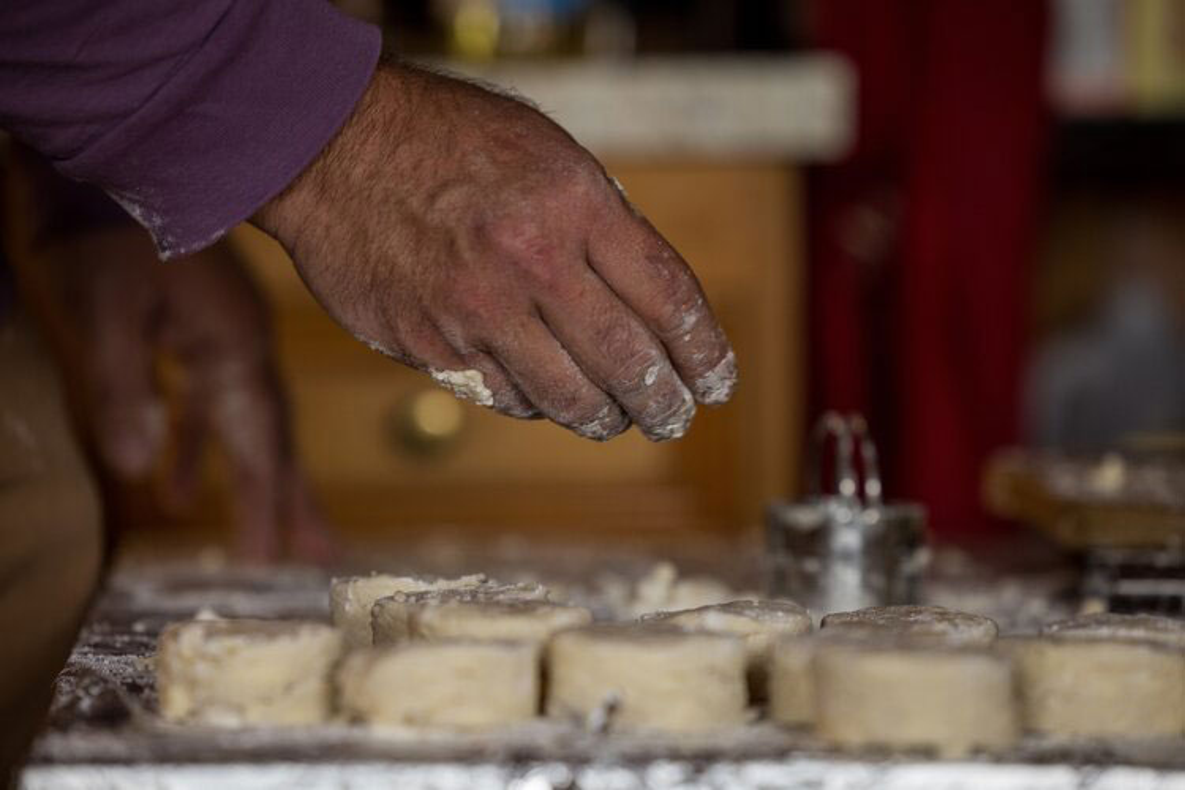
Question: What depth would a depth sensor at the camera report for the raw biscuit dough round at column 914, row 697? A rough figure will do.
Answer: 806 millimetres.

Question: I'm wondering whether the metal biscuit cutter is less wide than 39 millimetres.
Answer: No.

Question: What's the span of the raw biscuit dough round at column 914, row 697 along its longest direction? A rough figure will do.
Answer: 64 millimetres.

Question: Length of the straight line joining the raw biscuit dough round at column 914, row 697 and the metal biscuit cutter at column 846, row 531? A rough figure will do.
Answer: 274 millimetres.

